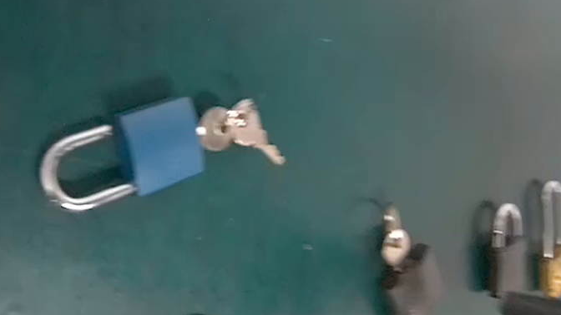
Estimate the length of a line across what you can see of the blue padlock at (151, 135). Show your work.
Actual size ≈ 2.4 cm
Edge pixels: (144, 107), (165, 187)
Apparent size = √((165 - 144)² + (187 - 107)²) = 83 px
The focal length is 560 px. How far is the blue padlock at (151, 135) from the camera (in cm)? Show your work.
Depth = focal length · actual size / apparent size = 560 · 2.4 / 83 = 16.2 cm
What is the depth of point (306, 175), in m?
0.230
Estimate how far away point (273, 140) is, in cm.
21.6
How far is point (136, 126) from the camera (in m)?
0.167
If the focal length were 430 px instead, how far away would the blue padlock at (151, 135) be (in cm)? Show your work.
Depth = focal length · actual size / apparent size = 430 · 2.4 / 83 = 12.4 cm
